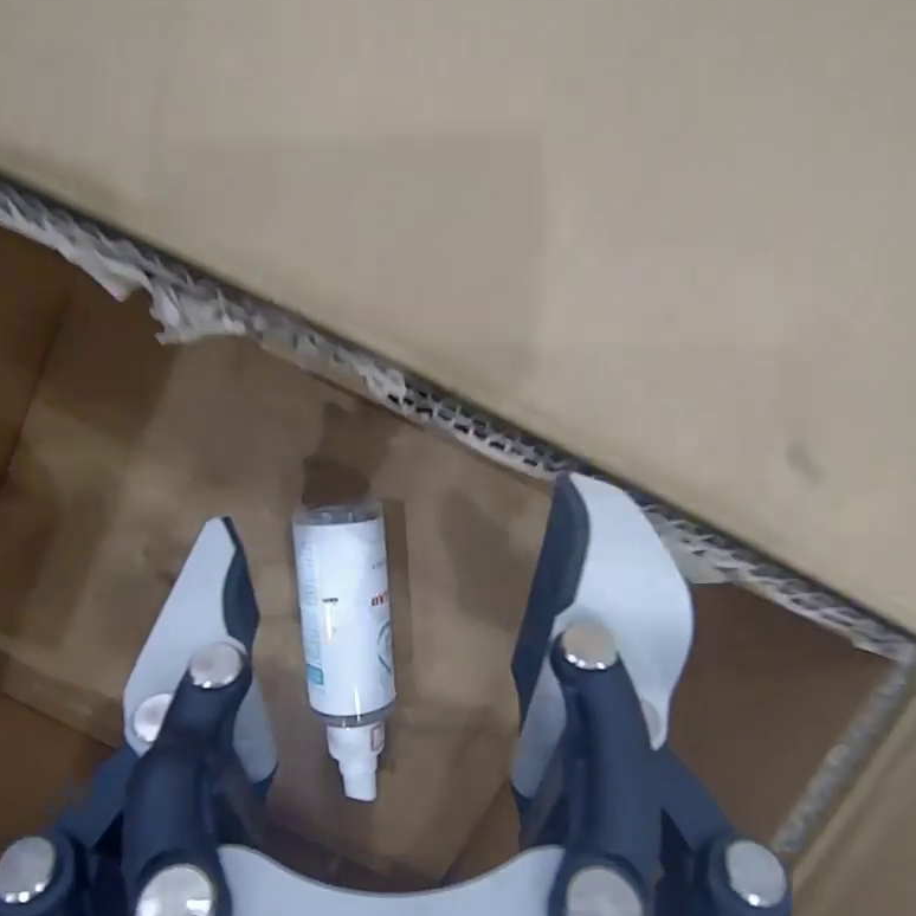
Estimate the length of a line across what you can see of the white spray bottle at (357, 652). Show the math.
Physical span ≈ 3.7 cm
Edge pixels: (303, 657), (392, 650)
Apparent span = sqrt((392 - 303)^2 + (657 - 650)^2) = 89 px
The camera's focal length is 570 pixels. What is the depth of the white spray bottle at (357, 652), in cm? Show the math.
Depth = focal length * physical span / apparent span = 570 * 3.7 / 89 = 23.7 cm
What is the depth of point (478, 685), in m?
0.280
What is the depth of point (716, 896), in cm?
6.4
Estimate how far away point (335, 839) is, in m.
0.298
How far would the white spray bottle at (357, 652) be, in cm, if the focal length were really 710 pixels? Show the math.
Depth = focal length * physical span / apparent span = 710 * 3.7 / 89 = 29.5 cm
